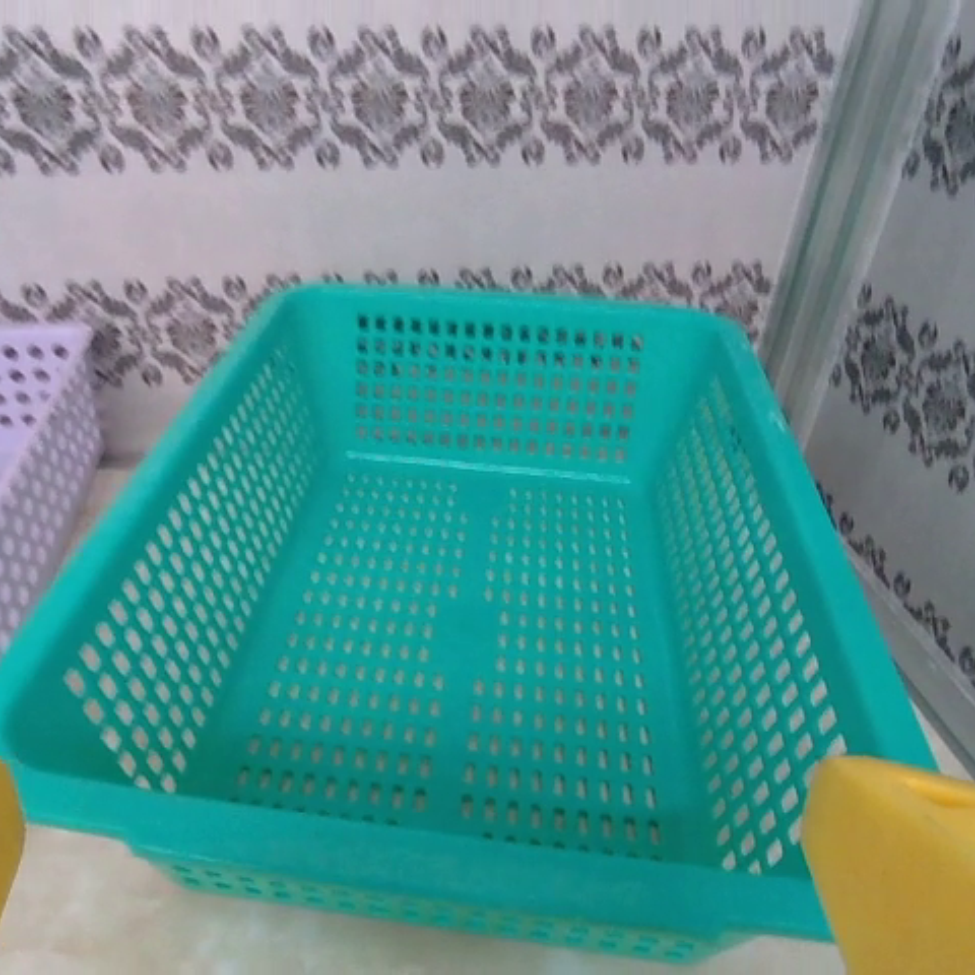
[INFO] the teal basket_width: 0.260 m
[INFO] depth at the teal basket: 0.388 m
